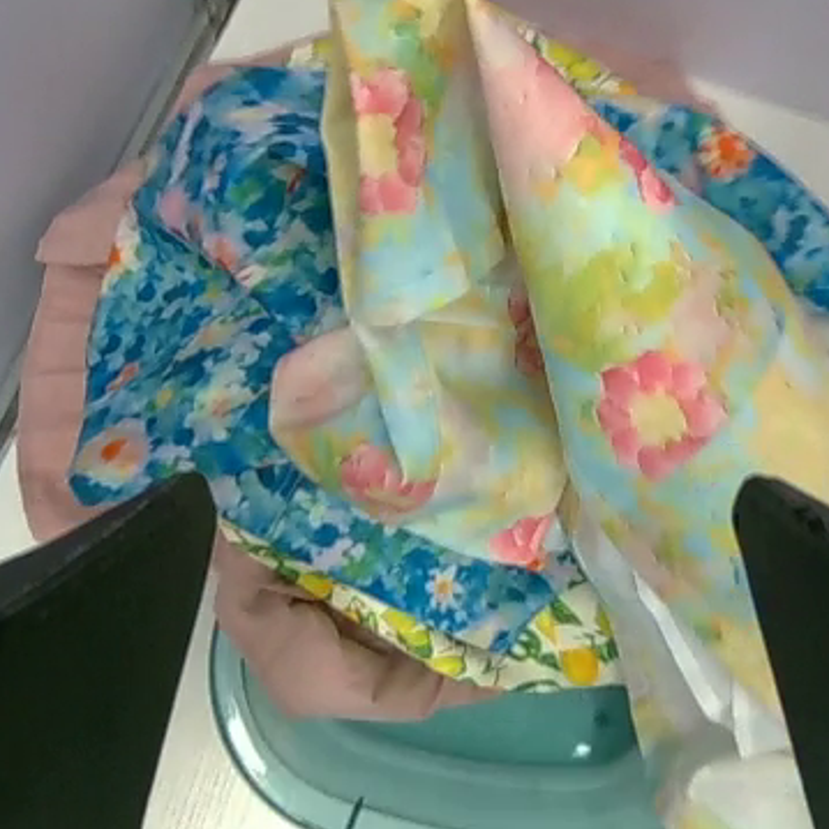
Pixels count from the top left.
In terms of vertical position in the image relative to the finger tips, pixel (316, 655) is further down.
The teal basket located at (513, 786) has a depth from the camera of 44 centimetres.
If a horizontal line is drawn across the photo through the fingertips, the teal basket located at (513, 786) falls below it.
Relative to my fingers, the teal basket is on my right.
